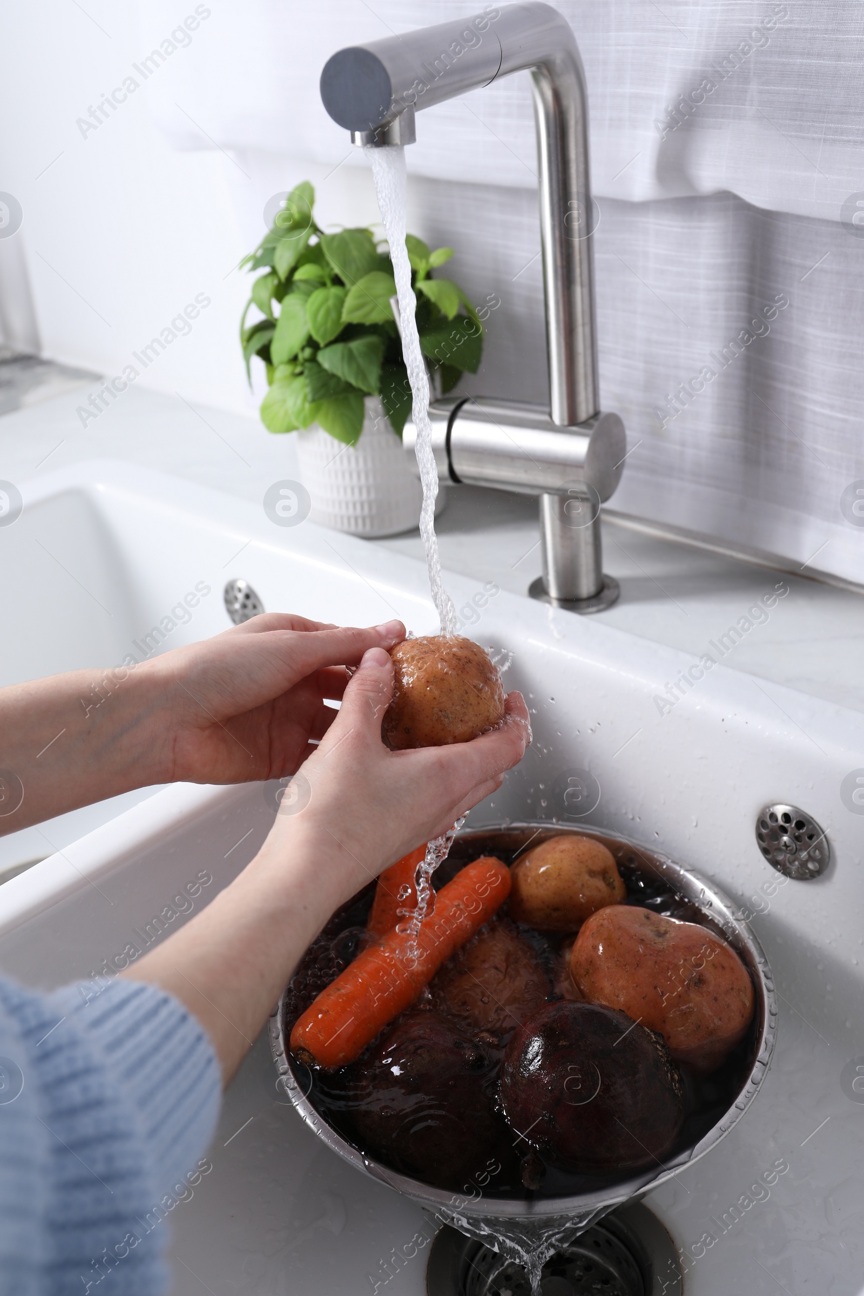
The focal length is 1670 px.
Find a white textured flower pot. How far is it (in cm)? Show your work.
Location: (362, 478)
Edges: (297, 432), (419, 521)
Size in pixels = sqrt((419 - 297)**2 + (521 - 432)**2) = 151 px
True size ~ 10.6 cm
Depth = focal length * true size / size in pixels = 1670 * 10.6 / 151 = 117.2 cm
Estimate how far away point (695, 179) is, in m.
0.96
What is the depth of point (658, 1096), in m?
0.76
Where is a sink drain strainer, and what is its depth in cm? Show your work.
Location: (791, 841)
Edges: (762, 809), (822, 872)
Size in pixels = sqrt((822 - 762)**2 + (872 - 809)**2) = 87 px
True size ~ 4.7 cm
Depth = focal length * true size / size in pixels = 1670 * 4.7 / 87 = 90.2 cm
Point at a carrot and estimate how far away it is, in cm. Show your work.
Location: (398, 970)
Edges: (299, 1058), (507, 869)
Size in pixels = sqrt((507 - 299)**2 + (1058 - 869)**2) = 281 px
True size ~ 14.3 cm
Depth = focal length * true size / size in pixels = 1670 * 14.3 / 281 = 85.0 cm
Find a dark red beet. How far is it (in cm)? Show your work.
Location: (591, 1089)
Edges: (512, 1038), (673, 1142)
Size in pixels = sqrt((673 - 512)**2 + (1142 - 1038)**2) = 192 px
True size ~ 8.6 cm
Depth = focal length * true size / size in pixels = 1670 * 8.6 / 192 = 74.8 cm
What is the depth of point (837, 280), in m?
0.95
